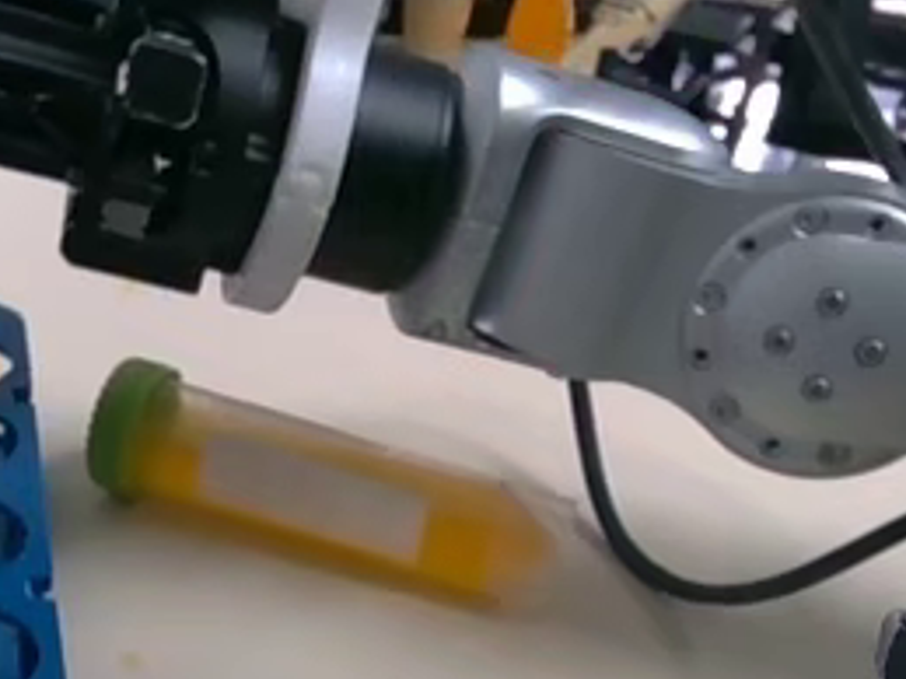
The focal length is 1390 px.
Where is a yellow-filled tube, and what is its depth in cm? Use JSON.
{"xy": [320, 495], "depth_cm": 32.5}
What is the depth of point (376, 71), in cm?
25.7
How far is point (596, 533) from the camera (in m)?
0.35
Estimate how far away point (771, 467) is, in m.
0.28
